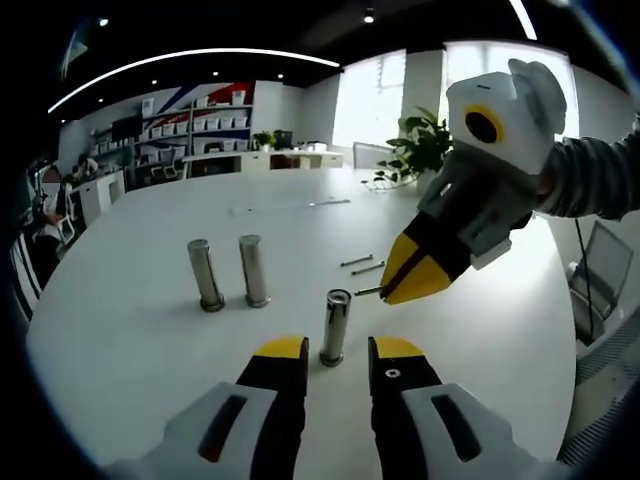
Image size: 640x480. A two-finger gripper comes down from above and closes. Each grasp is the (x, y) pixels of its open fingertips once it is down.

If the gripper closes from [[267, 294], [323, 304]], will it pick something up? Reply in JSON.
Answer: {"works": false, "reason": "misses"}

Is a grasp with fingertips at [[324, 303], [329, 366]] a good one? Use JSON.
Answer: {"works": true}

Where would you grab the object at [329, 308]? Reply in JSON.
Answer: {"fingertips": [[301, 321], [368, 341]]}

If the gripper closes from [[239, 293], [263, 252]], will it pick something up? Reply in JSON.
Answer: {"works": true}

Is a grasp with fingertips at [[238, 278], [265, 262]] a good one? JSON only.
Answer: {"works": true}

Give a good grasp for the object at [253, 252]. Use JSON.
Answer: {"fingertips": [[230, 273], [275, 268]]}

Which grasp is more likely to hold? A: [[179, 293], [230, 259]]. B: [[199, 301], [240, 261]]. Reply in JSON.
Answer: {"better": "A", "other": "slips"}

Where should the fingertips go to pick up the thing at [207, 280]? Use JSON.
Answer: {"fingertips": [[189, 298], [217, 256]]}

